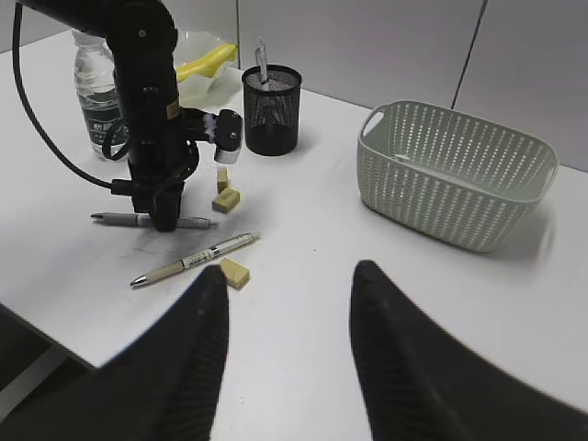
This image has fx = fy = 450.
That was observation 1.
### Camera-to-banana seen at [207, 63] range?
75.0 cm

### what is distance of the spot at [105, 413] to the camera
6.1 cm

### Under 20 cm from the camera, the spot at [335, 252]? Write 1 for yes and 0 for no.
0

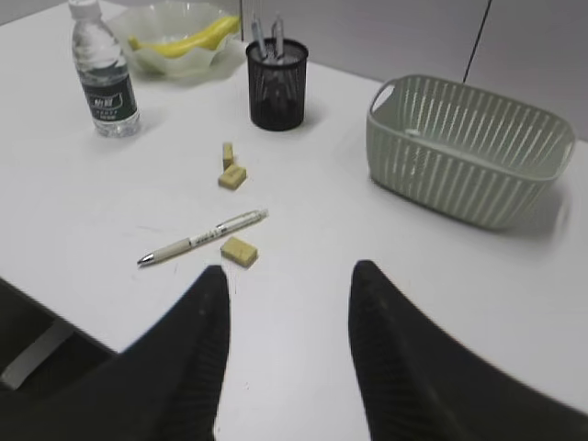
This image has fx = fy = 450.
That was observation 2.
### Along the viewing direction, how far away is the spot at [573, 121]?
62.5 cm

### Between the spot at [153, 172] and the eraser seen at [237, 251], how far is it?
17.5 cm

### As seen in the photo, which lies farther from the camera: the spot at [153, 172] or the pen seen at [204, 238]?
the spot at [153, 172]

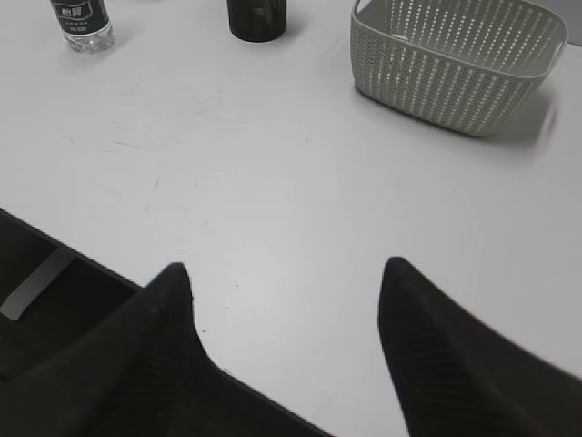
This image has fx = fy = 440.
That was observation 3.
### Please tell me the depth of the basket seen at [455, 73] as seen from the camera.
42.7 cm

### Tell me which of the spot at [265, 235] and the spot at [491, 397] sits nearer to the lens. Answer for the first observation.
the spot at [491, 397]

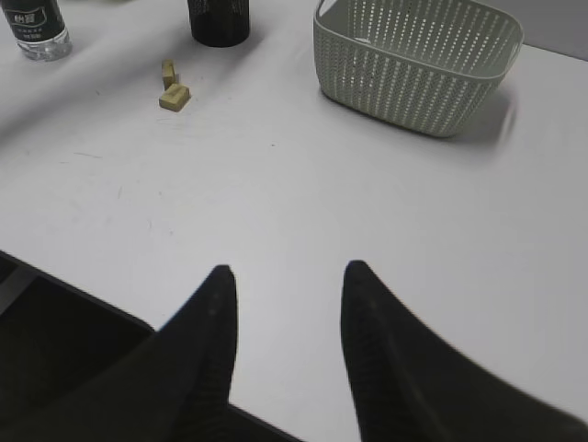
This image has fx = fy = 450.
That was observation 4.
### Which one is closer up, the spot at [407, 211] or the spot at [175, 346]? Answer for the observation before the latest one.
the spot at [175, 346]

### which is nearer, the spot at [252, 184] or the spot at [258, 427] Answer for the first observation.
the spot at [258, 427]

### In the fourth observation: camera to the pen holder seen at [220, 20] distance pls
56.1 cm

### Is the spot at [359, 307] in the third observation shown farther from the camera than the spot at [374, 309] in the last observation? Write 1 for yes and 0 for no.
1

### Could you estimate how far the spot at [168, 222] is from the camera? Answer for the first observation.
50.2 cm

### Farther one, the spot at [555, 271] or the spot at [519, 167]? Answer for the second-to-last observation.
the spot at [519, 167]

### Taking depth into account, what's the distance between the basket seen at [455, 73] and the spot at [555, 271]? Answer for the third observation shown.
19.9 cm

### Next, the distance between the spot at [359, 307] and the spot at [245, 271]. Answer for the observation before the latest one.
9.9 cm

